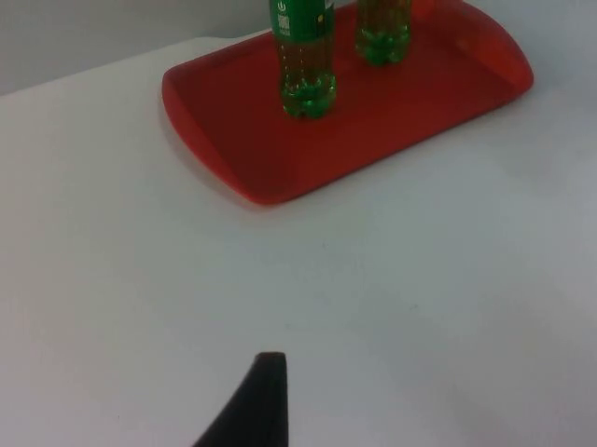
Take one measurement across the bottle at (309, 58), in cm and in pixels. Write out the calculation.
True size ≈ 5.3 cm
Endpoints: (278, 59), (332, 58)
Size in the image = √((332 - 278)² + (59 - 58)²) = 54 px
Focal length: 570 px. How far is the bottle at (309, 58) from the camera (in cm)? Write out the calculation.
Distance = focal length × true size / size in the image = 570 × 5.3 / 54 = 55.9 cm
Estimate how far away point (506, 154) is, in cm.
57.1
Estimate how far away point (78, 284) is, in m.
0.495
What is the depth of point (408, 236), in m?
0.511
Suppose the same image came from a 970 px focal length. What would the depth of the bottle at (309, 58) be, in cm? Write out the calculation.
Distance = focal length × true size / size in the image = 970 × 5.3 / 54 = 95.2 cm
